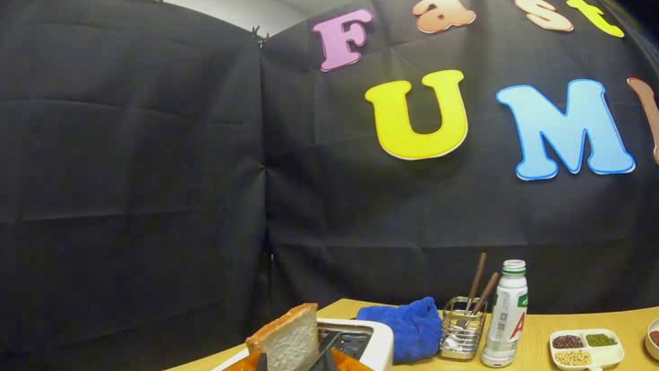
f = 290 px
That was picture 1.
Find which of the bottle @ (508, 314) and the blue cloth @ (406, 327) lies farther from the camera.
the blue cloth
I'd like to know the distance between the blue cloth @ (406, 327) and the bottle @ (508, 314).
0.178 m
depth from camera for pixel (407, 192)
0.845 m
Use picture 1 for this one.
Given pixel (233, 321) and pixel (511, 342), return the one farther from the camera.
pixel (233, 321)
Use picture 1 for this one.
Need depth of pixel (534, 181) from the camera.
0.626 m
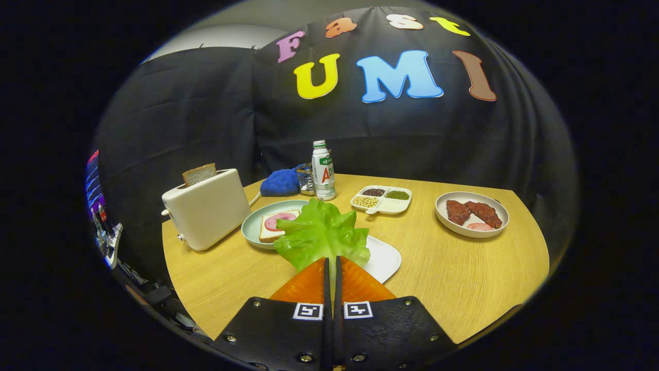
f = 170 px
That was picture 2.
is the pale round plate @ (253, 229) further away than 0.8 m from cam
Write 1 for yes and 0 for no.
0
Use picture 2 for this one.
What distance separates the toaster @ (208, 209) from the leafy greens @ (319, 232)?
0.296 m
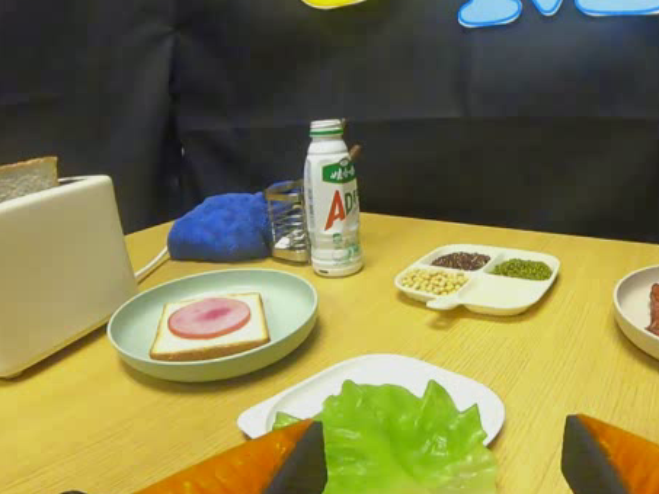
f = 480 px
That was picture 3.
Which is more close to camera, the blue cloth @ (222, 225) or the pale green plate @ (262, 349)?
the pale green plate
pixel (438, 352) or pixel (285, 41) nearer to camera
pixel (438, 352)
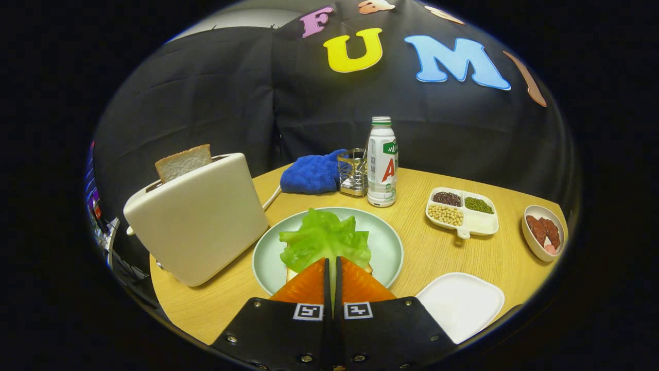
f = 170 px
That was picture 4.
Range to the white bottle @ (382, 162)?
0.312 m
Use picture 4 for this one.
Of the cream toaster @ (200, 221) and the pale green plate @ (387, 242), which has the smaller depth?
the cream toaster
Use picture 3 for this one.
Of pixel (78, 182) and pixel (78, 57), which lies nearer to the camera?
pixel (78, 182)
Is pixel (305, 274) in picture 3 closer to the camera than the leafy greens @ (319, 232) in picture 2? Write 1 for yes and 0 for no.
0
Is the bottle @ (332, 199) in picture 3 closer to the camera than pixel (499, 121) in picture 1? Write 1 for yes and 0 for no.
1
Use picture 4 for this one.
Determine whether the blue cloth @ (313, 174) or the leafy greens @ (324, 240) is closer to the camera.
the leafy greens
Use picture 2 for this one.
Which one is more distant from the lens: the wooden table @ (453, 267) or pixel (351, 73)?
pixel (351, 73)
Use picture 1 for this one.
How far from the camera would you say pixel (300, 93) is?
1.144 m
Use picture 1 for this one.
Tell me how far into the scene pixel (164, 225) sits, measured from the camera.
0.793 m
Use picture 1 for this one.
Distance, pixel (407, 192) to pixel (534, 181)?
0.378 m
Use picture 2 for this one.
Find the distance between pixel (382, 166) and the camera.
0.736 m
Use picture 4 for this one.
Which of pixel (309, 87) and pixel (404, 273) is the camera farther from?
pixel (309, 87)
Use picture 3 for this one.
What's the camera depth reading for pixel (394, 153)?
0.862 m
